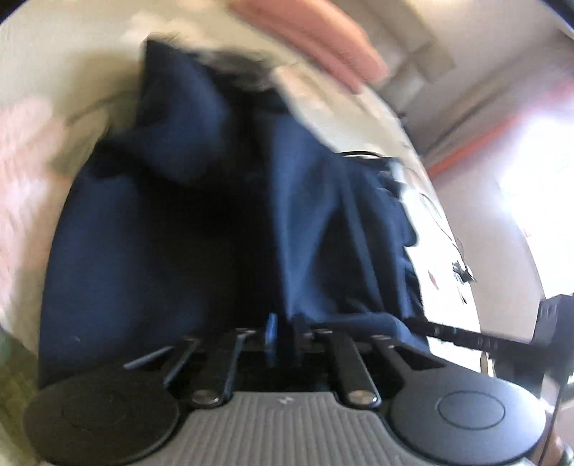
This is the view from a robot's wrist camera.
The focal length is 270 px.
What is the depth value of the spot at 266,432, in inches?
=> 1.9 inches
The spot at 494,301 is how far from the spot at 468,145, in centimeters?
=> 110.9 centimeters
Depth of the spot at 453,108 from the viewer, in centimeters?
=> 152.1 centimeters
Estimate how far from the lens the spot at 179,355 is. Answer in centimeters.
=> 7.8 centimeters
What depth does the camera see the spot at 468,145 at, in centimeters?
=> 150.2 centimeters
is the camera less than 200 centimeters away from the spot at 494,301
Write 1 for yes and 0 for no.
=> 1
